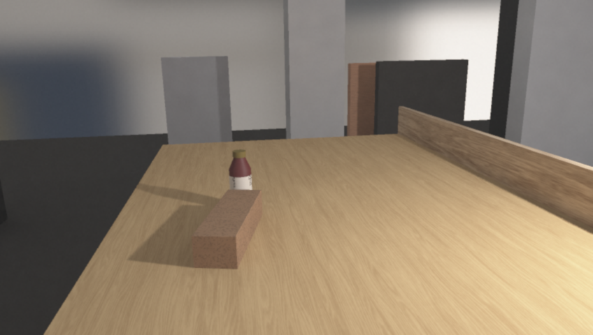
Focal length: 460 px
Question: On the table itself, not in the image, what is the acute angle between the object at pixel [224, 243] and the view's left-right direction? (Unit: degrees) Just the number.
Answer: 85

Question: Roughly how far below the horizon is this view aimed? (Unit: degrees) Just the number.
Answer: 15

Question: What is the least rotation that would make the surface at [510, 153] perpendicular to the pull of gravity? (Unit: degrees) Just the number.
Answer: 90

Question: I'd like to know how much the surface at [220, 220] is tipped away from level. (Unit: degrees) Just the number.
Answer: 0

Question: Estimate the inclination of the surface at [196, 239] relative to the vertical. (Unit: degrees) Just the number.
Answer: 2

